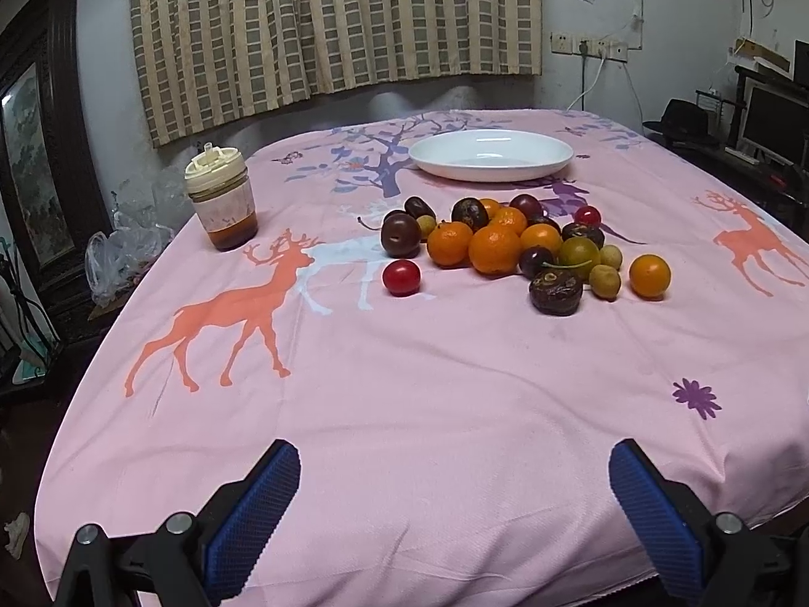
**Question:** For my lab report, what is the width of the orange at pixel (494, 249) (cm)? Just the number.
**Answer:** 4

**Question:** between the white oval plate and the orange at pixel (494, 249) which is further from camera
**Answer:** white oval plate

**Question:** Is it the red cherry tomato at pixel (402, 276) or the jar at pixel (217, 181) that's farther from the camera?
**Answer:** jar

